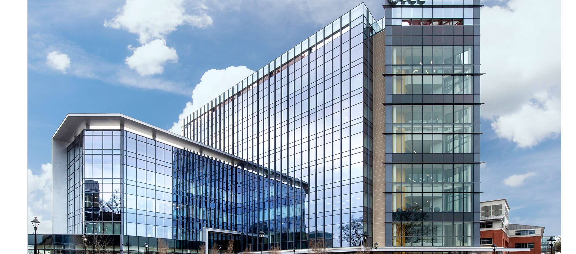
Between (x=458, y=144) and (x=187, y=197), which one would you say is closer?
(x=458, y=144)

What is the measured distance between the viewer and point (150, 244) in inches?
2151

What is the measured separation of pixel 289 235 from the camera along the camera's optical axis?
58.3 m

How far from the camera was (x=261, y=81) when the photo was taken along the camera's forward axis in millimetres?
71245

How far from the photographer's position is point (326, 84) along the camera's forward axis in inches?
2285

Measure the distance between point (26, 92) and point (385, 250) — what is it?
45.6 metres

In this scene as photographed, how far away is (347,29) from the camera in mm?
56228

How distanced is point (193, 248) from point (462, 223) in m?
36.1

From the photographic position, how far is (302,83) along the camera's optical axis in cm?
6228

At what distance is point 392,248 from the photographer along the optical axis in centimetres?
4867

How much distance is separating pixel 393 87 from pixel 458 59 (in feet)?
26.5

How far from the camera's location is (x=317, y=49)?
60.5 metres

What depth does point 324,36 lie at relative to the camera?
59.6 meters

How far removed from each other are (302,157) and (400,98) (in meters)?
16.2

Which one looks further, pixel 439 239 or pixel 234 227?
pixel 234 227

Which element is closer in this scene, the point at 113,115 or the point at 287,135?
the point at 113,115

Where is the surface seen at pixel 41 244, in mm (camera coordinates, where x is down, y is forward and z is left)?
(13063, 47999, 27417)

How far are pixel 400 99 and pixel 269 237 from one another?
89.6ft

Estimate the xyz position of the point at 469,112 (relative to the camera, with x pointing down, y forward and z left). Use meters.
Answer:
(-1.68, 49.98, -21.21)

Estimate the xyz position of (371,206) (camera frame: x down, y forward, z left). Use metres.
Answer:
(9.64, 51.85, -10.20)

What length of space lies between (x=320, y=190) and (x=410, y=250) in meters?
13.4
